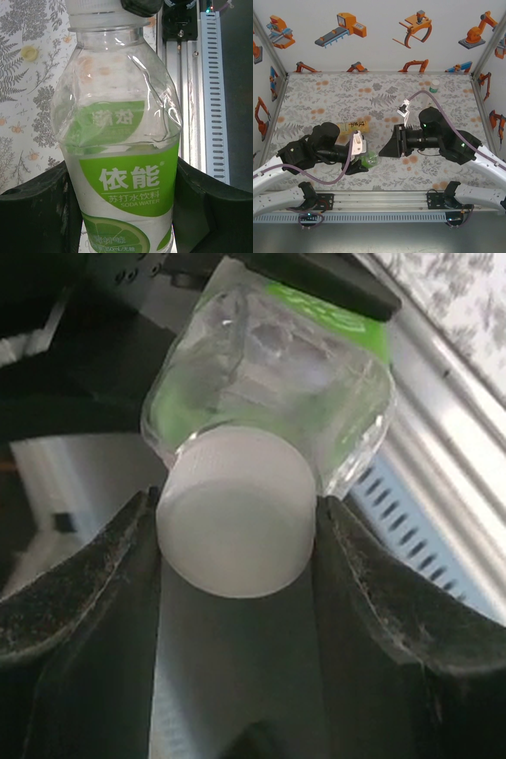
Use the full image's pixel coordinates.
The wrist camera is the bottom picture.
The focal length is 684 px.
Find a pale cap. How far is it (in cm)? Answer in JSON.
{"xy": [234, 506], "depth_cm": 13.0}
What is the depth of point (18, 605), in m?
0.08
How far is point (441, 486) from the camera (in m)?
0.46
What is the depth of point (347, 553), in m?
0.10
